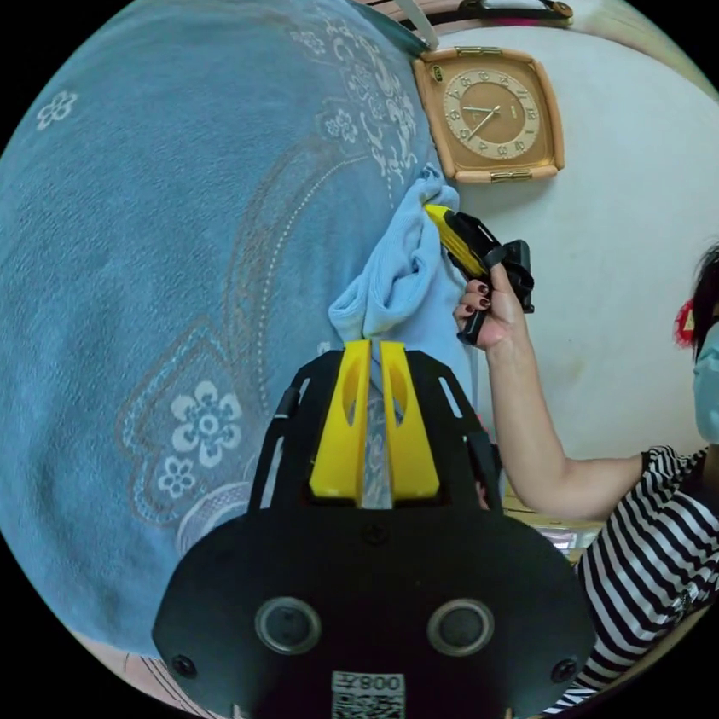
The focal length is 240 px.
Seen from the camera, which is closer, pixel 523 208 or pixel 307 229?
pixel 307 229

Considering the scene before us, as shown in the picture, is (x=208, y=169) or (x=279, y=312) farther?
(x=279, y=312)

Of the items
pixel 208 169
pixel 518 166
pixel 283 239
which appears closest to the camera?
pixel 208 169

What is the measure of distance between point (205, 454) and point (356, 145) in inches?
14.58

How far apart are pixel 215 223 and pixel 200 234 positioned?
0.044 feet

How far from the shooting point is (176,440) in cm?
11.5

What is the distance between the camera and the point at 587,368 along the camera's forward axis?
104.2cm

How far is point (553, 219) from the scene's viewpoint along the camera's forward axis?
0.67 m

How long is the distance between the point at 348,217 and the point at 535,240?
98.9cm

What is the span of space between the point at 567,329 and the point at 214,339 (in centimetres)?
146.4

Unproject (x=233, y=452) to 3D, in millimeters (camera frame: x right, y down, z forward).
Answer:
(-89, 65, 149)

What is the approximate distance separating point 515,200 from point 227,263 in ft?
3.50

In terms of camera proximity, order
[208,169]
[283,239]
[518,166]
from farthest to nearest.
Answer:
[518,166] > [283,239] > [208,169]

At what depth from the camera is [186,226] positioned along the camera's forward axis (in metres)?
0.11

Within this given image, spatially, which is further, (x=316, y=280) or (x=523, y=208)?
(x=523, y=208)

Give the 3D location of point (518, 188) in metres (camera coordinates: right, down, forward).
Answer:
(0.614, -0.673, 0.658)

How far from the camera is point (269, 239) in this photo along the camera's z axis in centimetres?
16.2

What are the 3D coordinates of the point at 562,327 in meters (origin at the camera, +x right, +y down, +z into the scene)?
(1.074, -0.162, 0.973)

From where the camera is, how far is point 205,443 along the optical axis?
0.13m

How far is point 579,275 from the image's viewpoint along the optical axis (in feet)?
2.48

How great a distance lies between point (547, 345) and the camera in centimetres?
108.8

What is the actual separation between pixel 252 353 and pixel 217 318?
3.6 centimetres

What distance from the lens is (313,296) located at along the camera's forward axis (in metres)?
0.21
